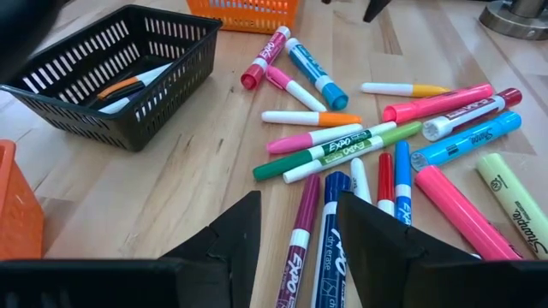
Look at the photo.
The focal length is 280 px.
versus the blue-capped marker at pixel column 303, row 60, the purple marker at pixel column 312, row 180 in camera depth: closer
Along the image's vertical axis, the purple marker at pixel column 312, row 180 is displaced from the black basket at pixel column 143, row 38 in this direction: down.
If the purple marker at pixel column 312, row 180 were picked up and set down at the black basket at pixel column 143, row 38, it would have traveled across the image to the left.
